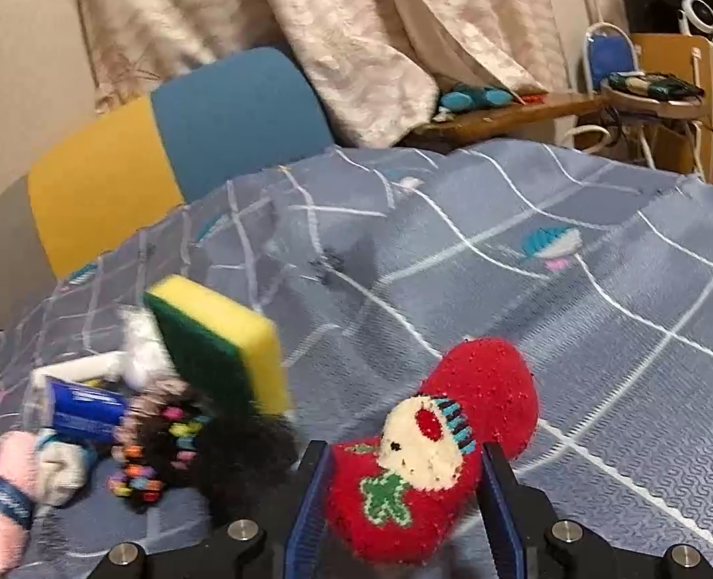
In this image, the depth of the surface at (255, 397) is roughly 0.212 m.
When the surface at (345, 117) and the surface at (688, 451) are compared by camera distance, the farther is the surface at (345, 117).
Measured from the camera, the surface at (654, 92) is 1.055 m away.
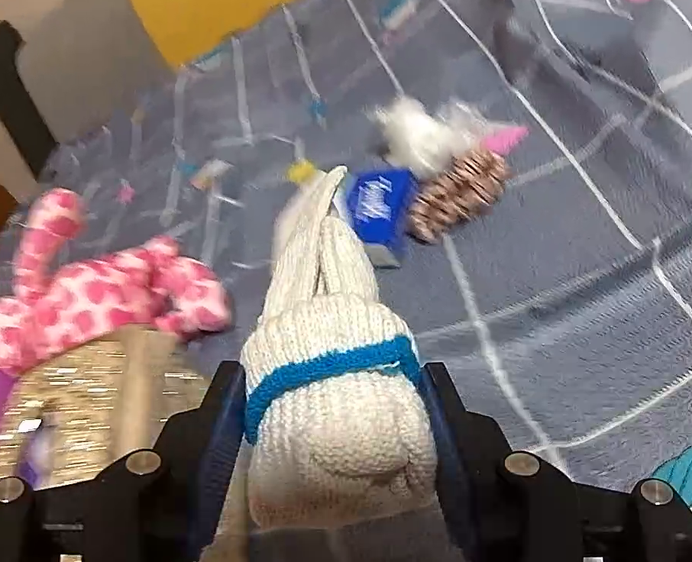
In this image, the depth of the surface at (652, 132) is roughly 0.258 m.
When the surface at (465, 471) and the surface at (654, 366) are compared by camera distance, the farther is the surface at (654, 366).
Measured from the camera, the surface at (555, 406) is 0.197 m away.
